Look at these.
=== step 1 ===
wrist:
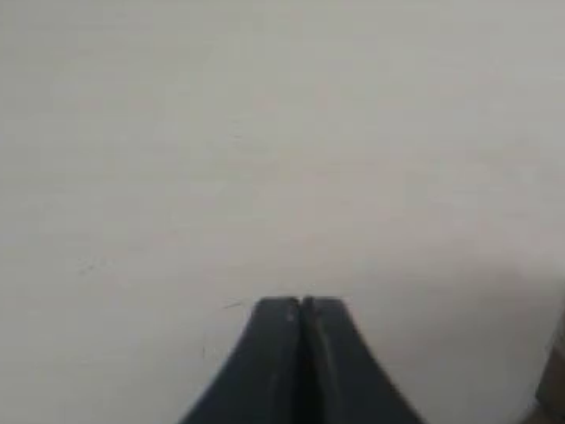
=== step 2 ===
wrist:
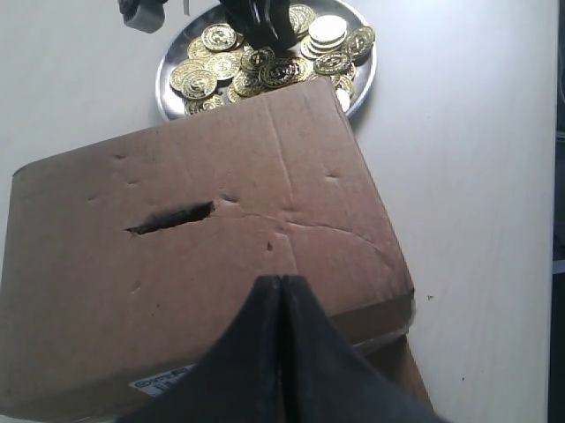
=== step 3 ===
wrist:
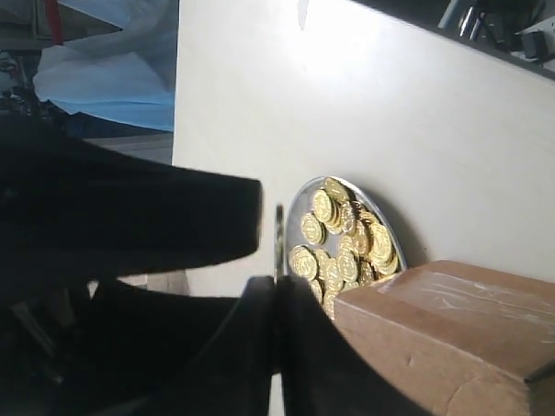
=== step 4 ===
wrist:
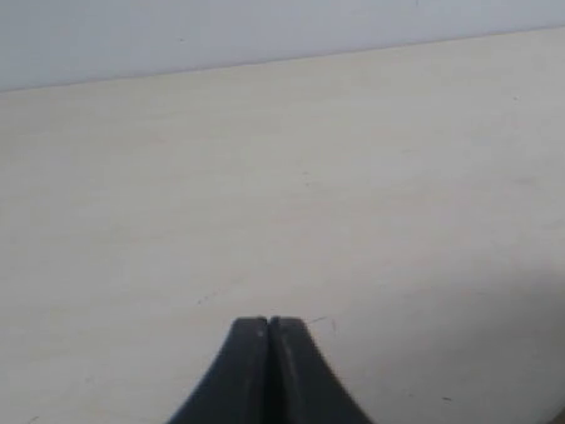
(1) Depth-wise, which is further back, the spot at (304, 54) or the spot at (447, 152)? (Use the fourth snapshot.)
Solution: The spot at (304, 54)
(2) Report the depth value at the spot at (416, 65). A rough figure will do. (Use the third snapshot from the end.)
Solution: 15 in
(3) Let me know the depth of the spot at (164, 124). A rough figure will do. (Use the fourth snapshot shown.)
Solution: 22 in
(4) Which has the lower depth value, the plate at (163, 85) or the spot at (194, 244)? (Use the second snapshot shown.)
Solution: The spot at (194, 244)
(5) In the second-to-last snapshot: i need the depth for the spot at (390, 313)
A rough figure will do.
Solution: 10 in
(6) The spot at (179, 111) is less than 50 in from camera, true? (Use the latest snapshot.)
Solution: Yes
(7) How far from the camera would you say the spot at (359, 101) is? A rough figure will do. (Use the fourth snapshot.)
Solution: 23 in
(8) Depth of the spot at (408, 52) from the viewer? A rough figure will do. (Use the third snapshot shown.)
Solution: 14 in
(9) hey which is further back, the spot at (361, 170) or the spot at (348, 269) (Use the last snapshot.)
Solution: The spot at (361, 170)
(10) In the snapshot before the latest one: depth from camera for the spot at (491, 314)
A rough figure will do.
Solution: 10 in
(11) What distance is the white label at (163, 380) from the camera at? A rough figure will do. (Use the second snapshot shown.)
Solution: 8 in
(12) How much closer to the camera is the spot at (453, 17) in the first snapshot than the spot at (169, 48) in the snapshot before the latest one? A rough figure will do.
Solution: 50 in
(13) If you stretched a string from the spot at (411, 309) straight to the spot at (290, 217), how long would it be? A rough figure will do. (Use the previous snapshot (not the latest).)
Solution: 11 in
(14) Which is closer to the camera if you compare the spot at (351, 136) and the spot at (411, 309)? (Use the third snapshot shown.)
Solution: The spot at (411, 309)
